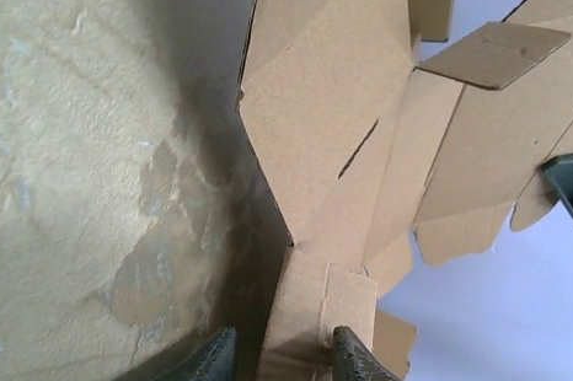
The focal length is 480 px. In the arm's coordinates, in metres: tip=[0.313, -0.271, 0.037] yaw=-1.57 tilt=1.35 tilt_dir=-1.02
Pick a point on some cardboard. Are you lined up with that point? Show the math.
Cardboard: at (426, 123)
Spot straight below the gripper: (284, 337)
Error right in the image ~ 0.121 m
Error up in the image ~ 0.062 m
Image right, in the arm's axes = (cos(yaw), sin(yaw)) = (cos(-1.57), sin(-1.57)) = (0.001, -1.000)
Image up, in the arm's axes = (-sin(yaw), cos(yaw)) = (1.000, 0.001)
Move = error right * image right + error up * image up = 0.121 * (0.001, -1.000) + 0.062 * (1.000, 0.001) = (0.062, -0.121) m
New position = tip + move = (0.313, -0.271) + (0.062, -0.121) = (0.375, -0.392) m
Distance to move = sqrt(0.062**2 + (-0.121)**2) = 0.136 m
Lined up (within 0.02 m)? 0.136 >= 0.02, so no
